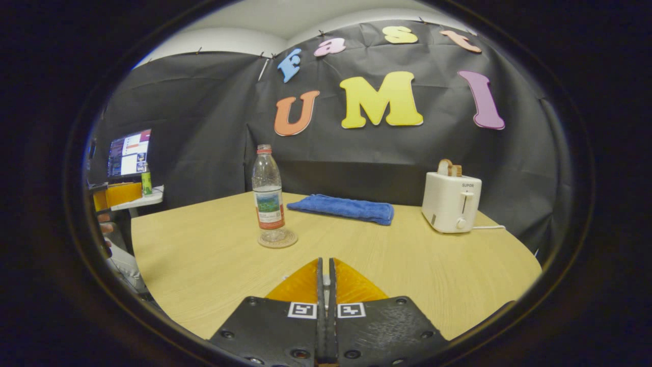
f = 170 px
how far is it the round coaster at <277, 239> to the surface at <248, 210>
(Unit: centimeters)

32.7 centimeters

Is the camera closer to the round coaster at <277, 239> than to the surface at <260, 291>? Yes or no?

no

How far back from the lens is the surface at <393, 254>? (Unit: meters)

0.294 meters

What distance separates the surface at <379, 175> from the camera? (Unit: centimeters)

72.2 centimeters

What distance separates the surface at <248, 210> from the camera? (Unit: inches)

24.4 inches

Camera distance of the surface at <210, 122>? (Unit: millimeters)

891 millimeters

